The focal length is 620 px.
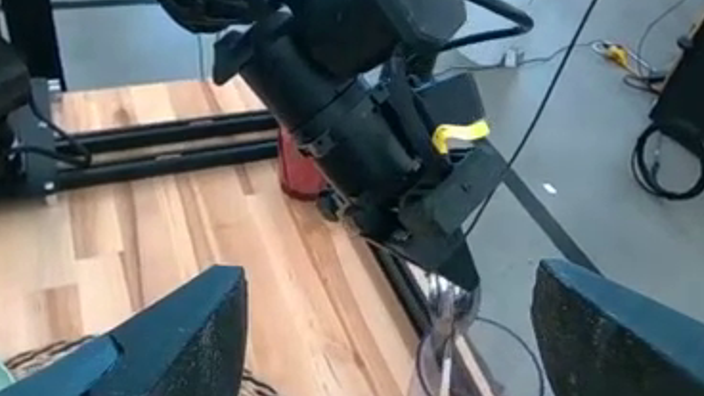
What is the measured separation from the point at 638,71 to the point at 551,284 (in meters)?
2.922

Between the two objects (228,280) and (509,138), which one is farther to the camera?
(509,138)

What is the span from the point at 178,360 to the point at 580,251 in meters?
1.948

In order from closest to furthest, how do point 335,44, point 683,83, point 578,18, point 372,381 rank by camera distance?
point 335,44 → point 372,381 → point 683,83 → point 578,18

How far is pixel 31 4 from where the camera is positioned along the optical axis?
974 millimetres

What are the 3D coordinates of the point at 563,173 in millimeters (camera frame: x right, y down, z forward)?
(724, -87, 2157)

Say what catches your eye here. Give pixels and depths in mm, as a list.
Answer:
- thin spoon handle [444, 324]: 446 mm

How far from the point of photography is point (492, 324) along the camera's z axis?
45.6 centimetres

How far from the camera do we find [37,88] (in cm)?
74.9

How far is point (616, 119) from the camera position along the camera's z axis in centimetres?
245.6

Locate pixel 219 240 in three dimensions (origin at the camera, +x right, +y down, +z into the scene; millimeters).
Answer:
(-140, 44, 657)

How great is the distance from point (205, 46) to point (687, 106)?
5.873 feet

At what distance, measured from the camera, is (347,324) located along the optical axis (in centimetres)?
60.8

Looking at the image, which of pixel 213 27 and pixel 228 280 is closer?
pixel 228 280

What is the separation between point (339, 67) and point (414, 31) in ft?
0.167

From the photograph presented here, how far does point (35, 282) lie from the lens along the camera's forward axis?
0.582 m

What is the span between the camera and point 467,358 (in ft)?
1.504

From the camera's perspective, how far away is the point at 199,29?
35.1 centimetres
